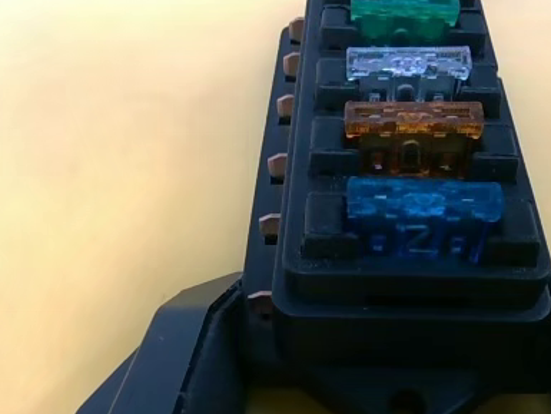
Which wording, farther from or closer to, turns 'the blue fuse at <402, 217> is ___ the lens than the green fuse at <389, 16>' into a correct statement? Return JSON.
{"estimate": "closer to"}
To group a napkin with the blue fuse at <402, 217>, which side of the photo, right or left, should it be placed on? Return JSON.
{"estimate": "right"}
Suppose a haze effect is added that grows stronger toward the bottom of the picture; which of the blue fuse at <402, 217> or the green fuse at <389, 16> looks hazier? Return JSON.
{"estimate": "the blue fuse"}
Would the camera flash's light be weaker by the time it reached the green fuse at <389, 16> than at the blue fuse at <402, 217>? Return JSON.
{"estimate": "yes"}
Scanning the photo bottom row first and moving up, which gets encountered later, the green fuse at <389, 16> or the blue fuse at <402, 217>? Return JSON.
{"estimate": "the green fuse"}
